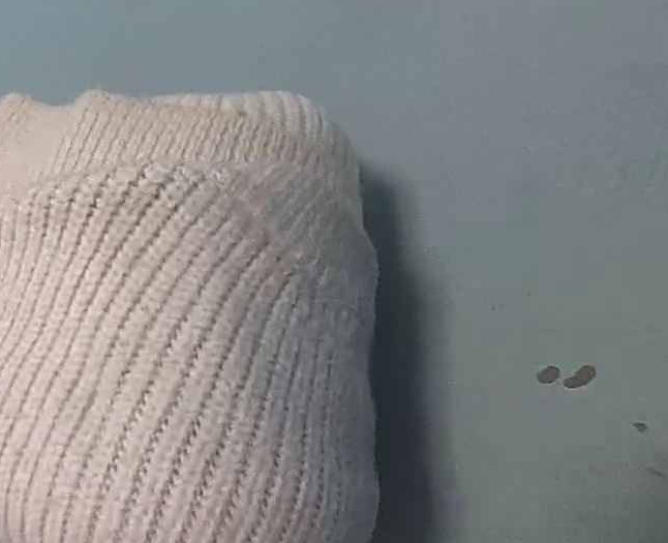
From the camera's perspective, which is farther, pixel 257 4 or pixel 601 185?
pixel 257 4

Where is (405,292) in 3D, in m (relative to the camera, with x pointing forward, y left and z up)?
(0.291, -0.033, -0.009)

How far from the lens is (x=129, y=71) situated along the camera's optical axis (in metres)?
0.400

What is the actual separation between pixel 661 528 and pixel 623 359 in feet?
0.239

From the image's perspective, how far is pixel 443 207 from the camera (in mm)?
299

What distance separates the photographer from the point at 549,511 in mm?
236

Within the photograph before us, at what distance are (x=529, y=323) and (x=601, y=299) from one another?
33 mm

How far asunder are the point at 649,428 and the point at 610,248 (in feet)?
0.267

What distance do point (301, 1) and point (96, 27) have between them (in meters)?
0.168

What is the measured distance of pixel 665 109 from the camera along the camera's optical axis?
278mm

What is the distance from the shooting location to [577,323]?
0.259 metres

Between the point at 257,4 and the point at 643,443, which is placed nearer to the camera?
the point at 643,443

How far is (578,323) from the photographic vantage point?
0.259m

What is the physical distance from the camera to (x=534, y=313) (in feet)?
0.875

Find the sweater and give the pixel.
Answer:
(121, 388)

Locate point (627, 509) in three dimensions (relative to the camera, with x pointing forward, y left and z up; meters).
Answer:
(0.226, -0.119, -0.093)

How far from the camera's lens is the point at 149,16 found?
0.416 meters
